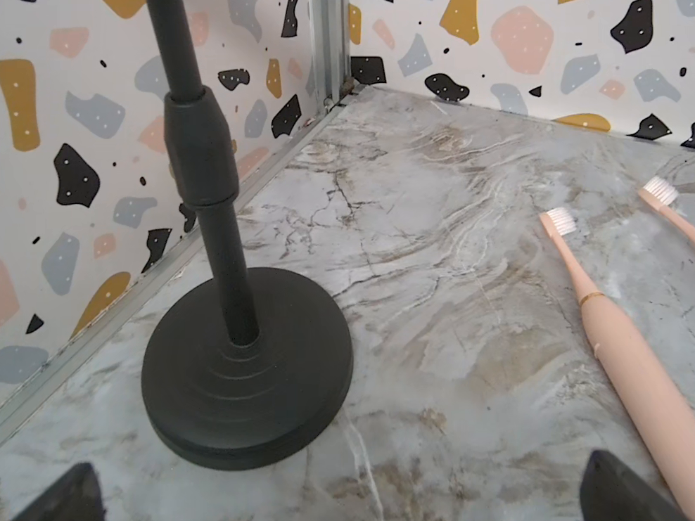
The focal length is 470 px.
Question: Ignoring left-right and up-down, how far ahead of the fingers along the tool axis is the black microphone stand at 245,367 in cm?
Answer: Moving straight along its axis, the tool tip reaches the level of the black microphone stand at 245,367 after 12.2 centimetres.

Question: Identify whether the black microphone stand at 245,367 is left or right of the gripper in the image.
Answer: Horizontally, the black microphone stand at 245,367 is offset from the gripper to the left.

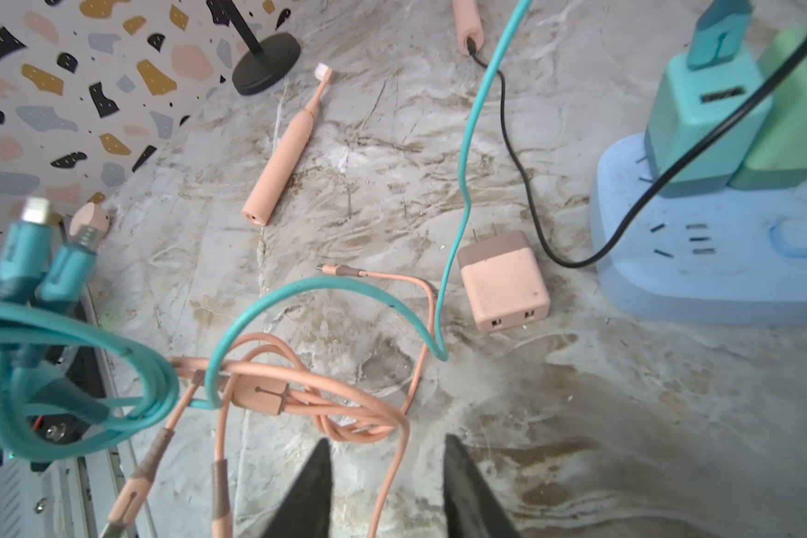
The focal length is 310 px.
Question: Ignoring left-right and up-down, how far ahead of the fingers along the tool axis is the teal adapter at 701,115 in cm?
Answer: Moving straight along its axis, the tool tip reaches the level of the teal adapter at 701,115 after 7.2 centimetres.

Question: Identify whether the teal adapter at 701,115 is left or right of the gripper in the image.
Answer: Horizontally, the teal adapter at 701,115 is offset from the gripper to the right.

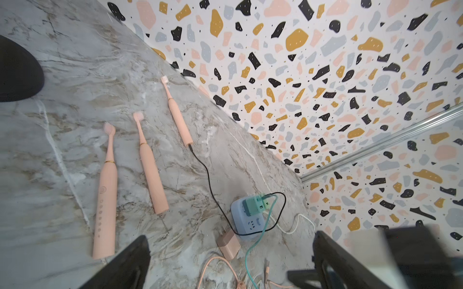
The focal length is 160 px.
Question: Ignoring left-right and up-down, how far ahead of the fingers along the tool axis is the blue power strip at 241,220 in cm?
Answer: Moving straight along its axis, the tool tip reaches the level of the blue power strip at 241,220 after 22.7 centimetres.

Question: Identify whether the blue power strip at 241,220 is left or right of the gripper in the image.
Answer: Horizontally, the blue power strip at 241,220 is offset from the gripper to the right.

